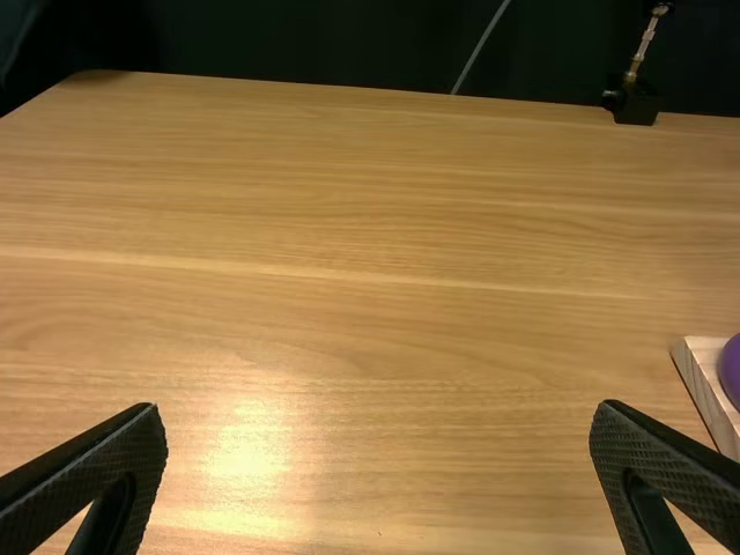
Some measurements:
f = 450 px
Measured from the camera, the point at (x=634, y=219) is 0.387 m away.
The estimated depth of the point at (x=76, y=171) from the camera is 0.394 m.
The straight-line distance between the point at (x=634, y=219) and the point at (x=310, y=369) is 0.309 m.
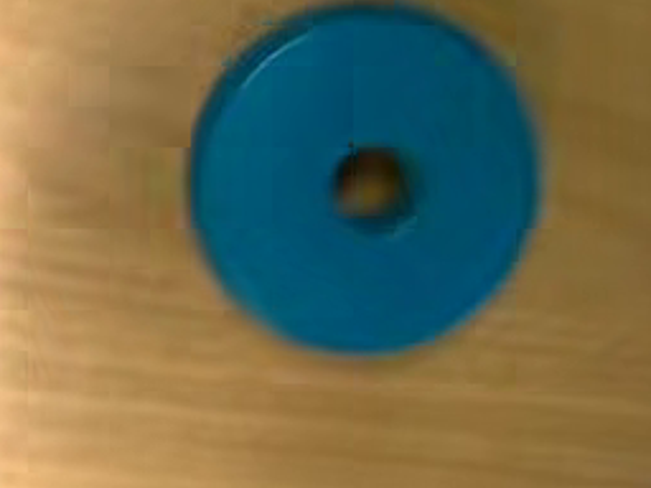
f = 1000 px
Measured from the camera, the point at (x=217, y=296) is 0.200 m away.
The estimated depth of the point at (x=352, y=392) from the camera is 0.210 m.
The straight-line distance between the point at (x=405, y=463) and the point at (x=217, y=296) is 0.054 m.
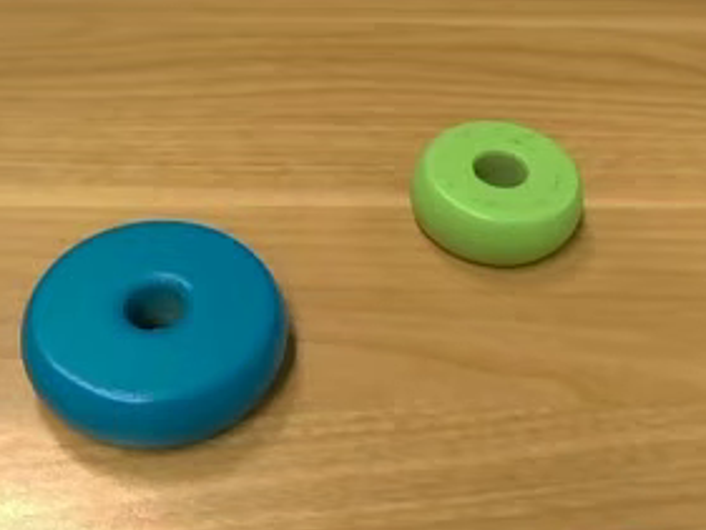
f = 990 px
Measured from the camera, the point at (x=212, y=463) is 0.242 m away.
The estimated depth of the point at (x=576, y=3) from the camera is 0.407 m.
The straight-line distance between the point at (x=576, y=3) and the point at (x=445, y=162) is 0.148 m.
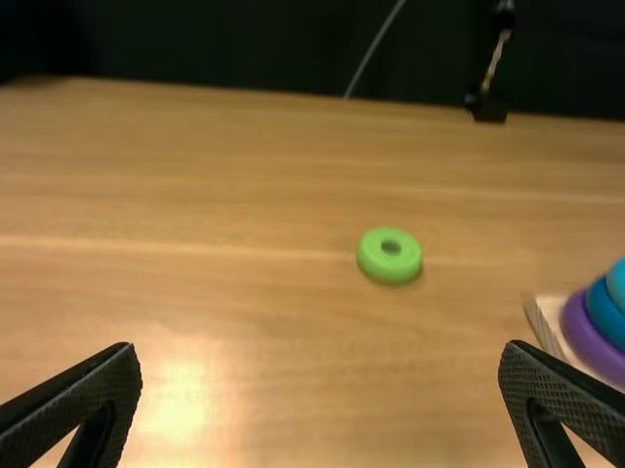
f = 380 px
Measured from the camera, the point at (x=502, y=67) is 0.662 m away.
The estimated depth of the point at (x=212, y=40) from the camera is 0.554 m.
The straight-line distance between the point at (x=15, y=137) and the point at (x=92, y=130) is 0.076 m.
